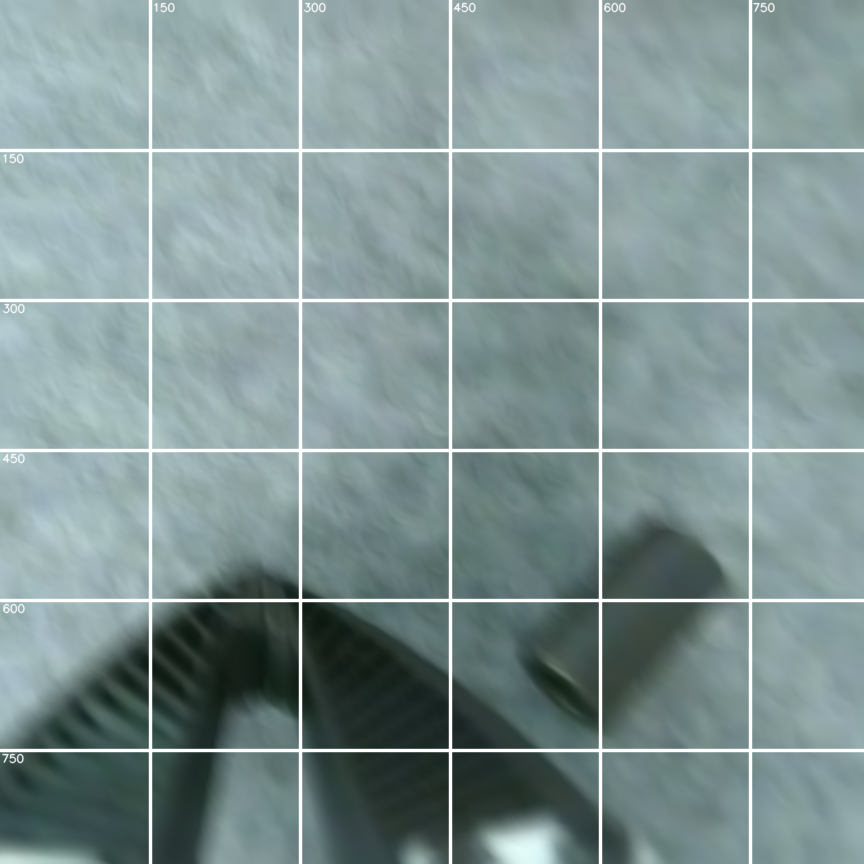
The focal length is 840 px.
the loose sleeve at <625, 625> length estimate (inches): 1.4
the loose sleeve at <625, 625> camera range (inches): 5.6
